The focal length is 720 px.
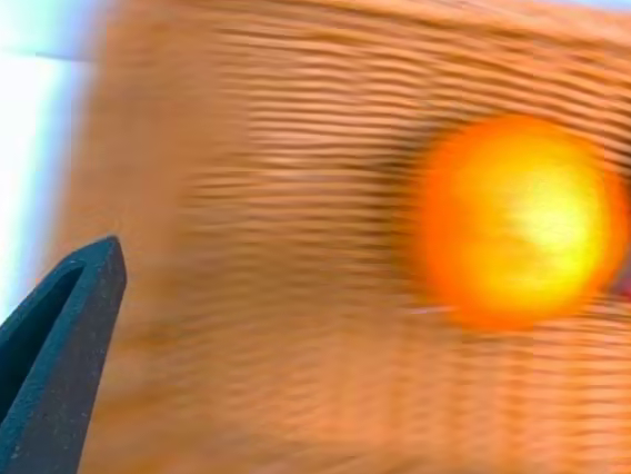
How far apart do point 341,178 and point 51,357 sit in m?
0.23

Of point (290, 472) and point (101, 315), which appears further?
point (290, 472)

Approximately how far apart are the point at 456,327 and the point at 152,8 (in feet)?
0.54

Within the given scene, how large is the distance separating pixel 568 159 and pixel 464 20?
0.195 ft

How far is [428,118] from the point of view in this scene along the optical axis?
290mm

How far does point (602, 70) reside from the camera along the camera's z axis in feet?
0.85

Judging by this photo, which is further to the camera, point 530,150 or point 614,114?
point 614,114

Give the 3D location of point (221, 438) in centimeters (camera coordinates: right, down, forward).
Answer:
(-3.5, 7.5, 26.3)

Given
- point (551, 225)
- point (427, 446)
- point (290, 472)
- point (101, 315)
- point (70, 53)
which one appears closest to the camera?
point (101, 315)

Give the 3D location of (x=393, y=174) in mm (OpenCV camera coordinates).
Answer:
(33, -26, 307)

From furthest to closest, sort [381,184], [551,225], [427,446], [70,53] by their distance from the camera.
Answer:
1. [70,53]
2. [381,184]
3. [427,446]
4. [551,225]

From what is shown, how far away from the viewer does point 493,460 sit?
0.905ft

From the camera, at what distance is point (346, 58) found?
10.77 inches

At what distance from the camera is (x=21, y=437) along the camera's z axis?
7.7cm

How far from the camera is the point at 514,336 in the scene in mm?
291

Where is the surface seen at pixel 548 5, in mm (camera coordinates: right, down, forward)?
(80, -79, 253)

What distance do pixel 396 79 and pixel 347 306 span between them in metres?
0.09

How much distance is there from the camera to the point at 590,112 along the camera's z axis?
10.78 inches

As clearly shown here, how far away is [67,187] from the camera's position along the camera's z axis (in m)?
0.23

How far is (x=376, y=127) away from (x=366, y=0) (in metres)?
0.06

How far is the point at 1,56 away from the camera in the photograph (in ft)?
1.10

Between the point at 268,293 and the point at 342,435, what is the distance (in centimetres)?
6.4

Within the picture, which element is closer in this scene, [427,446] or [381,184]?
[427,446]
